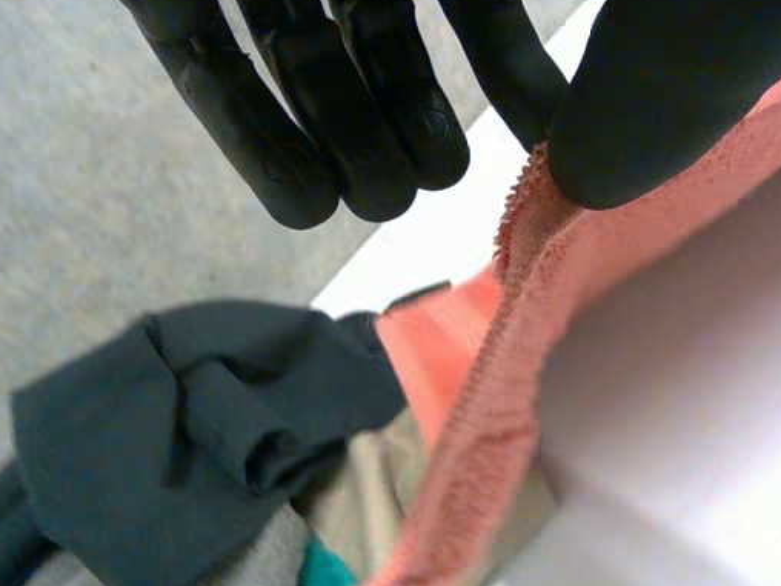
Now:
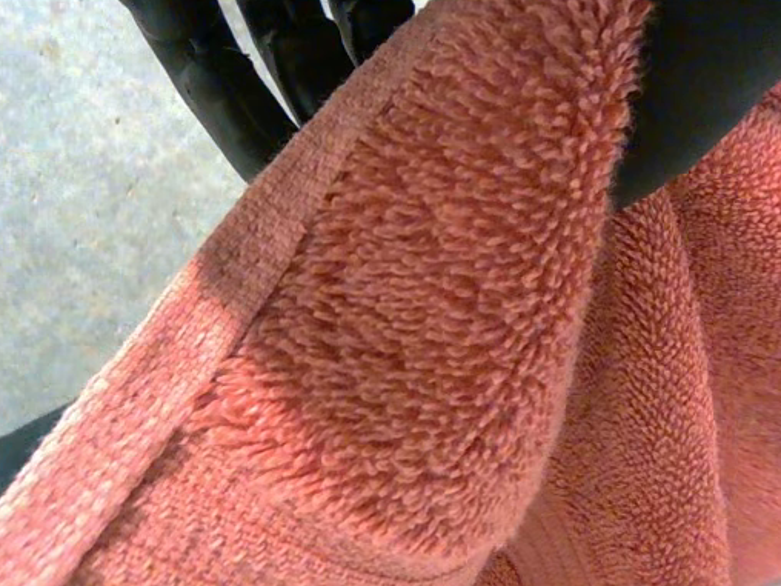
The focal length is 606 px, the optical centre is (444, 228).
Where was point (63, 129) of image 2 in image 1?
[36, 80]
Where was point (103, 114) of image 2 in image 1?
[78, 62]
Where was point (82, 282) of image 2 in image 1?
[70, 243]
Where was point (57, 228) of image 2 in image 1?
[38, 187]
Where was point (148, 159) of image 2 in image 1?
[130, 108]
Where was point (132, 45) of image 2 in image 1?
out of view
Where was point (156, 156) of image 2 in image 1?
[138, 104]
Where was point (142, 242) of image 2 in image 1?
[130, 198]
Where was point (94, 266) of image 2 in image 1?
[82, 226]
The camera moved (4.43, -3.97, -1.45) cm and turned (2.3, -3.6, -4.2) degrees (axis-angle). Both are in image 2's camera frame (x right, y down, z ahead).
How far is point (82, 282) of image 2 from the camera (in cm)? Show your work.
In image 1: (70, 243)
Lens distortion: small
Corrected for the turn = (70, 243) rotated by (-2.3, 3.6, 4.2) degrees = (119, 241)
Shift in y = 241 - 282 = -41 px
Pixels from centre = 241 - 228 = 13 px
Depth = (focal length * move down - pixels from centre * move ahead) / shift = (606 * (-3.97) - 13 * (-1.45)) / (-41) = (-2405.82 - (-18.85)) / (-41) = -2386.97 / (-41) = 58.2 cm
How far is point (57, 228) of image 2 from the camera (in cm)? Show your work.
In image 1: (38, 187)
Lens distortion: small
Corrected for the turn = (38, 187) rotated by (-2.3, 3.6, 4.2) degrees = (95, 185)
Shift in y = 185 - 228 = -43 px
Pixels from centre = 185 - 228 = -43 px
Depth = (focal length * move down - pixels from centre * move ahead) / shift = (606 * (-3.97) - (-43) * (-1.45)) / (-43) = (-2405.82 - 62.35) / (-43) = -2468.17 / (-43) = 57.4 cm
